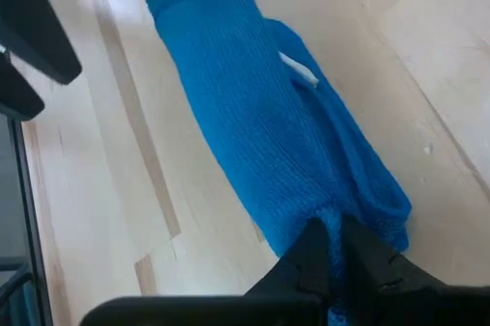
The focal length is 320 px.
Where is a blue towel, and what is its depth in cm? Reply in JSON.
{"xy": [304, 169], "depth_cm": 10.5}
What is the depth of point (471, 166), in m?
0.097
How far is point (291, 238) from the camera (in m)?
0.102
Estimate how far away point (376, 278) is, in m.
0.064
